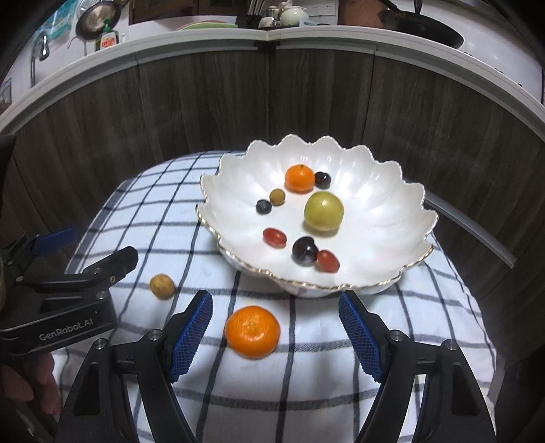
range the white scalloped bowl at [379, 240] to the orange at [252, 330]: 18.6 centimeters
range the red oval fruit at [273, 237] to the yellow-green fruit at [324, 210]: 6.4 centimeters
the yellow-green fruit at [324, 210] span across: 4.5 centimeters
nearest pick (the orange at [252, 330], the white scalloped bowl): the orange
